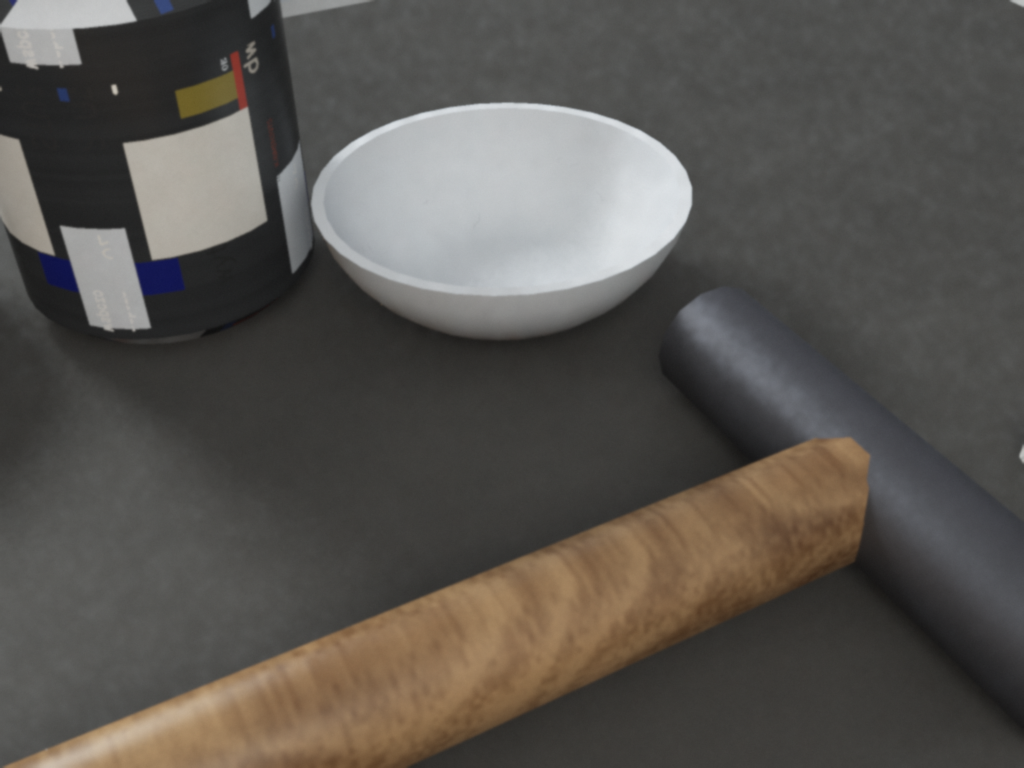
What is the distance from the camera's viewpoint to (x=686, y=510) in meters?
0.21

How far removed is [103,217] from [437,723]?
143mm

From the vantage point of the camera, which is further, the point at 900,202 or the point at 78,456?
the point at 900,202

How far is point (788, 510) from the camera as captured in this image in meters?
0.21

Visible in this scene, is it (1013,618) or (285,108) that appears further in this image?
(285,108)

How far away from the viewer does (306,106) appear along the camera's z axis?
395mm

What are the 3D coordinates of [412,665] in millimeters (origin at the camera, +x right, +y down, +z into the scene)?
(-16, 45, 186)

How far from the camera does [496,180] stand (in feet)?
1.08

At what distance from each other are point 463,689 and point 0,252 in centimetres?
21.3

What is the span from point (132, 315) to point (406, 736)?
141mm

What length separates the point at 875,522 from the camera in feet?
0.70

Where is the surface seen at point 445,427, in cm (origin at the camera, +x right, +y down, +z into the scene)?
(-1.5, 1.0, 26.7)

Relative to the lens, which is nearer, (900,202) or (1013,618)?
(1013,618)

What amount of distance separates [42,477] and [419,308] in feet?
0.30

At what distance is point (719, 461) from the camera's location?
25.6cm

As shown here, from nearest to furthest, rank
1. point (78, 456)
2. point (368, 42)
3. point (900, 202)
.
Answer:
1. point (78, 456)
2. point (900, 202)
3. point (368, 42)

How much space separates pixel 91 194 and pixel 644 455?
5.33 inches

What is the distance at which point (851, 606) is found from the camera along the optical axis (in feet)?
0.74

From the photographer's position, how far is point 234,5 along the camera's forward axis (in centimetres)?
25.1

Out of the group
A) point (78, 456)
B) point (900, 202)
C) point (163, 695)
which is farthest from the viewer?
point (900, 202)

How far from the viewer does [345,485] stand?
0.25m

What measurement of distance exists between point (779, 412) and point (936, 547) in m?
0.04

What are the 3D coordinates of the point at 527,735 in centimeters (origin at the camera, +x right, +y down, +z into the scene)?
(0.3, 6.1, 20.3)
